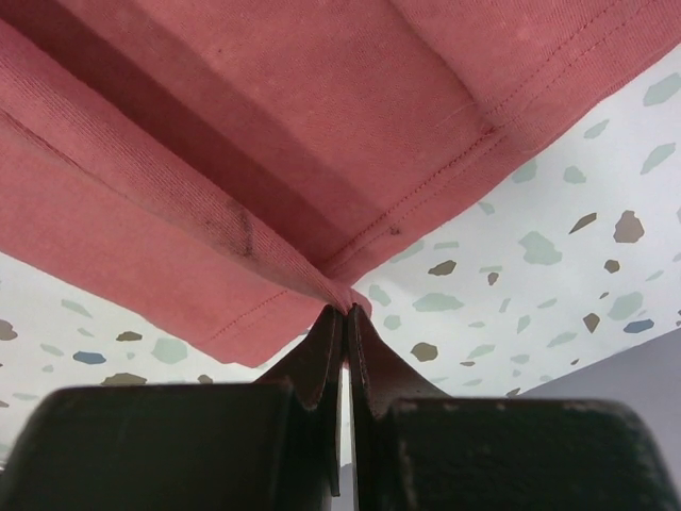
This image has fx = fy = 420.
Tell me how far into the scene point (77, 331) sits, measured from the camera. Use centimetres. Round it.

21 cm

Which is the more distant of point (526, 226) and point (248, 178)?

point (526, 226)

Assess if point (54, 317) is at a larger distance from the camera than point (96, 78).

yep

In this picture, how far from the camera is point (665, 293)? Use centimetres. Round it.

21 cm

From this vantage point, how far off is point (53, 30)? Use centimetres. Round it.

11 cm

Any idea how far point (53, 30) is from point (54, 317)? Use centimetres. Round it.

14 cm

